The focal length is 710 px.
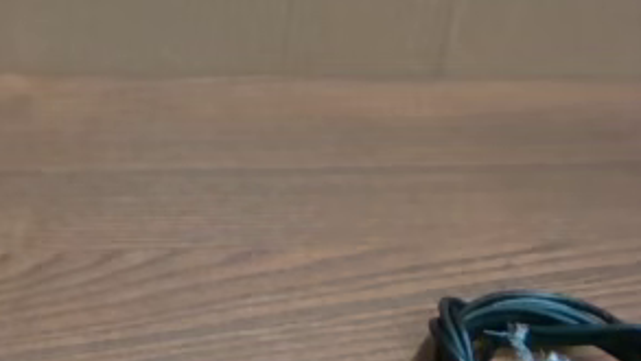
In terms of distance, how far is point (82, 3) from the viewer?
55.6cm

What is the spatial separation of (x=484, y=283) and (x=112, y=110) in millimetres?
299

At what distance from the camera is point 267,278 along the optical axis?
1.279ft

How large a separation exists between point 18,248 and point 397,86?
0.375 meters

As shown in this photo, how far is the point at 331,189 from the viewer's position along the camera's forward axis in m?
0.482

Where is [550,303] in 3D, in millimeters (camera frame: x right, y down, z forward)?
(106, 58, 365)

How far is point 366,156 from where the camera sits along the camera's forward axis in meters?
0.528

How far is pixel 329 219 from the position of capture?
45.0 centimetres

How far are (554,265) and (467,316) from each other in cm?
11.0

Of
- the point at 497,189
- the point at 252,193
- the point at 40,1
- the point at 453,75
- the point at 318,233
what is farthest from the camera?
the point at 453,75

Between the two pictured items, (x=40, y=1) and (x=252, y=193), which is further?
(x=40, y=1)

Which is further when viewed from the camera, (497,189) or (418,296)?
(497,189)

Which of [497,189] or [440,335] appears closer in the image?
[440,335]

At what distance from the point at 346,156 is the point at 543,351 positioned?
0.200 meters

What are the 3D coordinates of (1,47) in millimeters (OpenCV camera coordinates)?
(-265, -111, 553)

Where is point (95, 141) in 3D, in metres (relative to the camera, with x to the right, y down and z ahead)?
(-0.162, -0.028, 0.493)

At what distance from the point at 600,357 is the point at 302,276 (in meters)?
0.149

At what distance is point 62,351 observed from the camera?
320 millimetres

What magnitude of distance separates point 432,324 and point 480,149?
242 millimetres

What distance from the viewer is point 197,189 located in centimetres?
45.8

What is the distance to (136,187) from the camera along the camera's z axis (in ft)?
1.467

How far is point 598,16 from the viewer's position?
2.273ft

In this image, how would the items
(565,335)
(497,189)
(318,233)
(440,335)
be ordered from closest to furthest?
1. (440,335)
2. (565,335)
3. (318,233)
4. (497,189)
